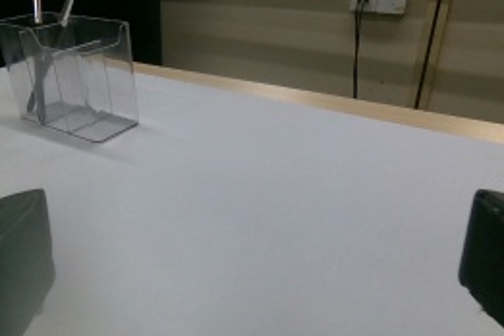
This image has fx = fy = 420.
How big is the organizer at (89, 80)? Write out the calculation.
Physical size ≈ 11.4 cm
Edges: (61, 24), (74, 134)
Apparent size = √((74 - 61)² + (134 - 24)²) = 111 px
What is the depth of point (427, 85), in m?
1.409
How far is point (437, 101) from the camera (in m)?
1.423
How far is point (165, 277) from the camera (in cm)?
24.1
